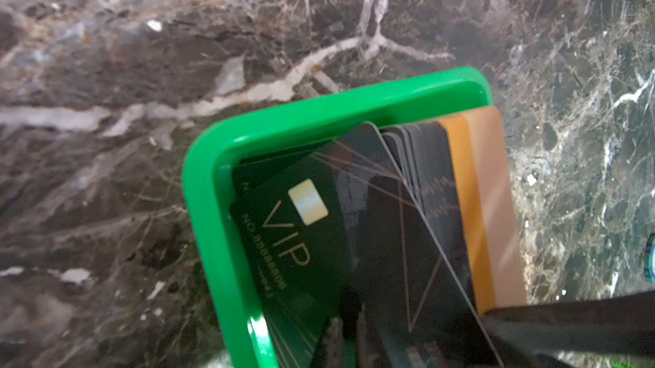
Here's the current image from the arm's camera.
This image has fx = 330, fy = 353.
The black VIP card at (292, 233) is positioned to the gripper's left.
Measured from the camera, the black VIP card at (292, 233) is 0.097 metres away.
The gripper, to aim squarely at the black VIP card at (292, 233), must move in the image up.
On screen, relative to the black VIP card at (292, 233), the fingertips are lower.
